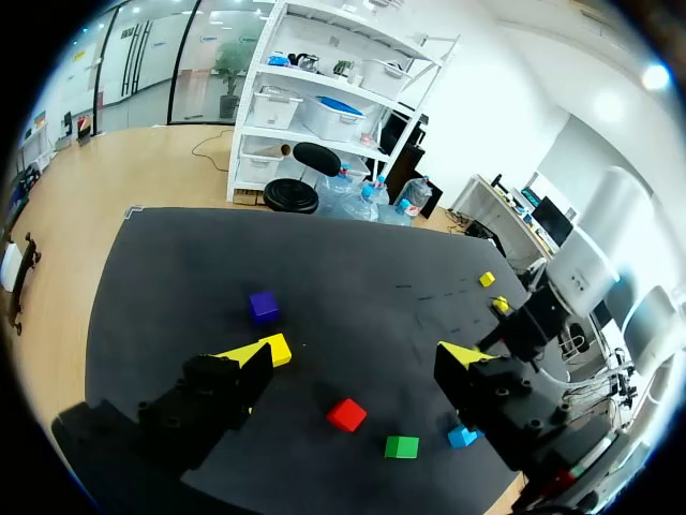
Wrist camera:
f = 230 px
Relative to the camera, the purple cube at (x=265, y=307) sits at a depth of 0.257 metres.
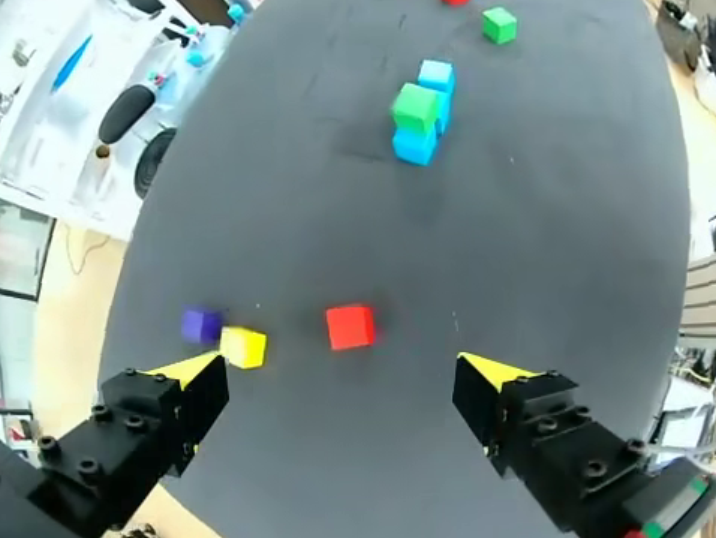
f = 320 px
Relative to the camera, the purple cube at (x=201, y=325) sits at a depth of 0.285 metres.
